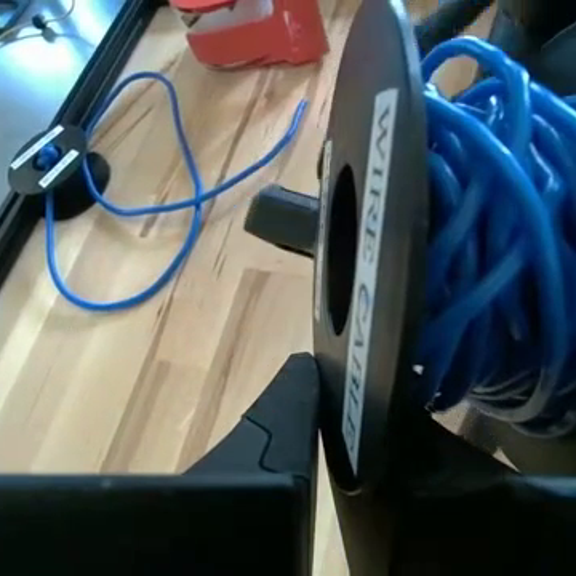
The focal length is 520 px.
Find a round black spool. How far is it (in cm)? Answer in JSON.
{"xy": [58, 178], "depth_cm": 37.7}
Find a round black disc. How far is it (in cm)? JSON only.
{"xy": [375, 208], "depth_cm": 6.8}
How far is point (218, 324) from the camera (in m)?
0.32
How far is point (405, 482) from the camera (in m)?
0.06
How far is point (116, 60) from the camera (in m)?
0.48
